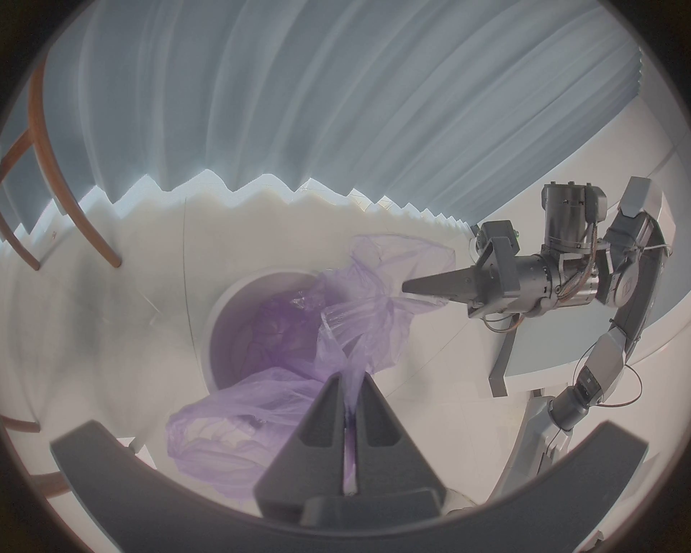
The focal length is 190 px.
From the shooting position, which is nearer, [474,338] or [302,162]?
[302,162]

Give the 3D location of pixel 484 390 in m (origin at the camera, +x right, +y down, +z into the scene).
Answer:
(0.763, 0.615, 0.771)

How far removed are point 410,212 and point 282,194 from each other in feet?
2.506

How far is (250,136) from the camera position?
1.149 feet

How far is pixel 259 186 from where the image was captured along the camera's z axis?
1.841ft

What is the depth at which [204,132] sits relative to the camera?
1.046 feet

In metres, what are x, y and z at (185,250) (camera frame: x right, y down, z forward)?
(-0.391, -0.068, 0.365)

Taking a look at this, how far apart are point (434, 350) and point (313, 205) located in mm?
731

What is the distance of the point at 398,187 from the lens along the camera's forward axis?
817mm

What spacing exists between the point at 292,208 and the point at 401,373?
2.138 feet

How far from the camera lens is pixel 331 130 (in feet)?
1.421

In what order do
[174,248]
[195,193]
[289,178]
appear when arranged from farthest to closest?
[289,178] → [195,193] → [174,248]

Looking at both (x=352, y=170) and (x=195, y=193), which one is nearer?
(x=195, y=193)

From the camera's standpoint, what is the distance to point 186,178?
0.386 metres

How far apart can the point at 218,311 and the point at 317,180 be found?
62.9cm

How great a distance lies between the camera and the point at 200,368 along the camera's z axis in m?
0.297

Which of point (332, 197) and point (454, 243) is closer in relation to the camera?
point (332, 197)

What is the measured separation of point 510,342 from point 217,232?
174.8cm

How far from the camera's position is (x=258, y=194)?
0.546 m

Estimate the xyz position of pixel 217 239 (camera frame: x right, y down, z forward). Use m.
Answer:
(-0.331, -0.098, 0.421)

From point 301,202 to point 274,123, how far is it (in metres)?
0.281

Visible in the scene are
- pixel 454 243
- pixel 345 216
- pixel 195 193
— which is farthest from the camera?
pixel 454 243

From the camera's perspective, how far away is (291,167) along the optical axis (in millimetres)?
517
